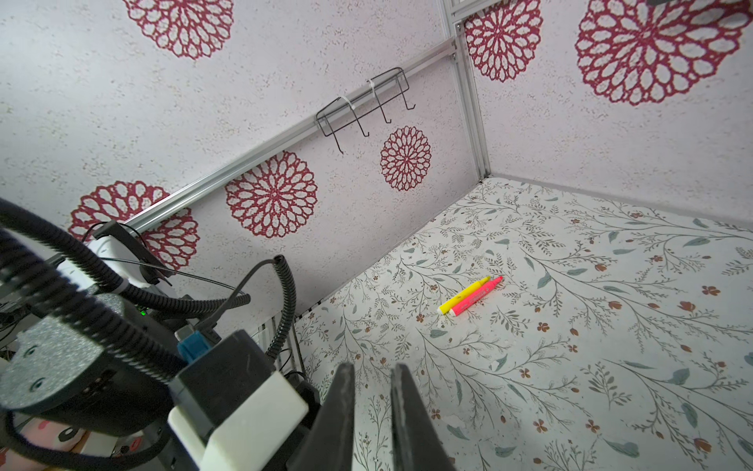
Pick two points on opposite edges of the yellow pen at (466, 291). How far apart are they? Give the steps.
Physical span ≈ 11.7 cm
Opposite edges: (439, 313), (486, 276)
Apparent span = √((486 − 439)² + (313 − 276)²) = 60 px
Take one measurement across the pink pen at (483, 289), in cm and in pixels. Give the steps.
Physical span ≈ 12.0 cm
Opposite edges: (452, 313), (502, 276)
Apparent span = √((502 − 452)² + (313 − 276)²) = 62 px
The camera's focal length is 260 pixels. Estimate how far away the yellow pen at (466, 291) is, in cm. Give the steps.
Distance from the camera = focal length × physical span ÷ apparent span = 260 × 11.7 ÷ 60 = 50.7 cm
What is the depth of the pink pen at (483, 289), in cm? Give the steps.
Distance from the camera = focal length × physical span ÷ apparent span = 260 × 12.0 ÷ 62 = 50.3 cm
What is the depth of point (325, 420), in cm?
6.5
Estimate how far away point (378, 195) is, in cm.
75.4
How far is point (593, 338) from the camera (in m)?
0.376
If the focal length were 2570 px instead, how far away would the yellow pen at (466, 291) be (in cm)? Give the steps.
Distance from the camera = focal length × physical span ÷ apparent span = 2570 × 11.7 ÷ 60 = 501.1 cm
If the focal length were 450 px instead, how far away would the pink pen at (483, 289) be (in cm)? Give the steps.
Distance from the camera = focal length × physical span ÷ apparent span = 450 × 12.0 ÷ 62 = 87.1 cm
